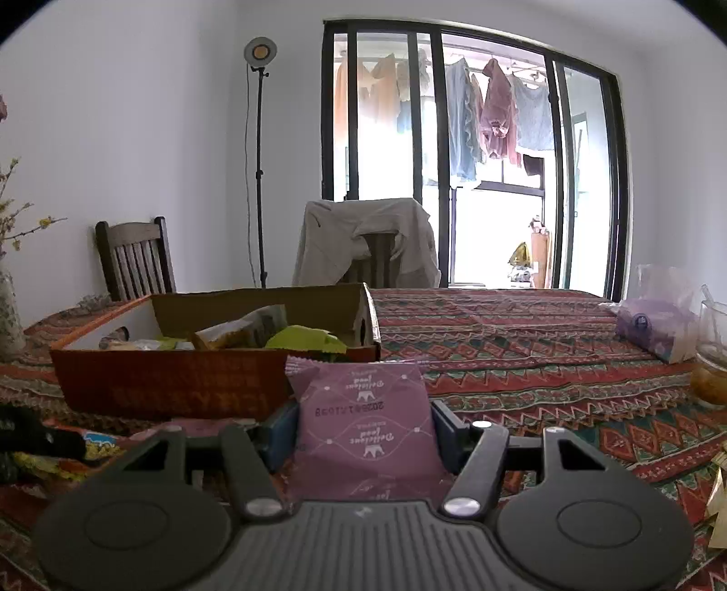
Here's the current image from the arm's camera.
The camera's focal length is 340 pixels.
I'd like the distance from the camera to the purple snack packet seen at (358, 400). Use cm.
13.2 cm
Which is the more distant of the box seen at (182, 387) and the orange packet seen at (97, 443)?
The box
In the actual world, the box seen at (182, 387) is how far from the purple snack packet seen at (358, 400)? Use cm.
17.9 cm
